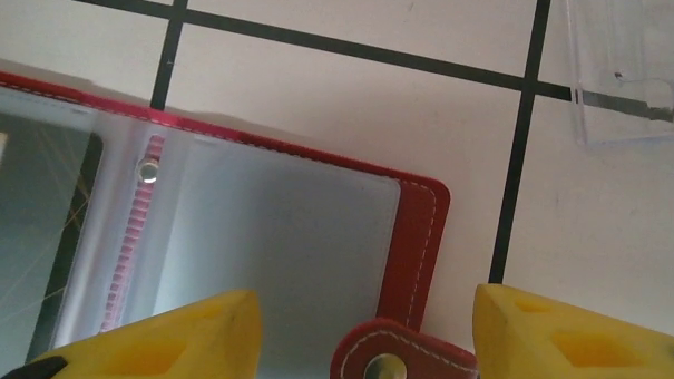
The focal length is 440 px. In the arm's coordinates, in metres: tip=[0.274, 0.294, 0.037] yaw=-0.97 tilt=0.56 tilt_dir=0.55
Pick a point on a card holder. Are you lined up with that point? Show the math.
Card holder: at (414, 240)
Where the gripper would land: (362, 286)
Offset right in the picture: about 0.015 m
Offset up in the picture: about 0.011 m
Picture right, in the arm's axes = (cos(yaw), sin(yaw)) = (cos(-0.97), sin(-0.97)) = (0.565, -0.825)
Picture up, in the arm's axes = (-sin(yaw), cos(yaw)) = (0.825, 0.565)
Move = offset right * picture right + offset up * picture up = 0.015 * (0.565, -0.825) + 0.011 * (0.825, 0.565) = (0.018, -0.006) m
Goal = tip + move = (0.274, 0.294) + (0.018, -0.006) = (0.292, 0.288) m
Distance to move = sqrt(0.018^2 + (-0.006)^2) = 0.019 m
Lined up (within 0.02 m)? 0.019 < 0.02, so yes
